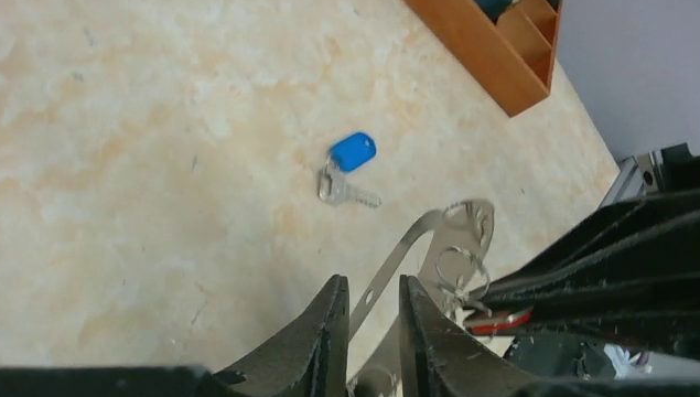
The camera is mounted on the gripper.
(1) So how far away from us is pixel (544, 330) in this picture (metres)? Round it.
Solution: Estimated at 0.16m.
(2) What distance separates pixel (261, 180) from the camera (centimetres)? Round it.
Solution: Approximately 29cm.
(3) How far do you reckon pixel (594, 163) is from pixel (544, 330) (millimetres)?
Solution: The distance is about 536mm.
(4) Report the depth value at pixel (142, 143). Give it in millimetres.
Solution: Somewhere near 254mm.
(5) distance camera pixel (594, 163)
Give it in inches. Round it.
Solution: Estimated at 24in.
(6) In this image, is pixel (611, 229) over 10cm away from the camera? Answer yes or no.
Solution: Yes.
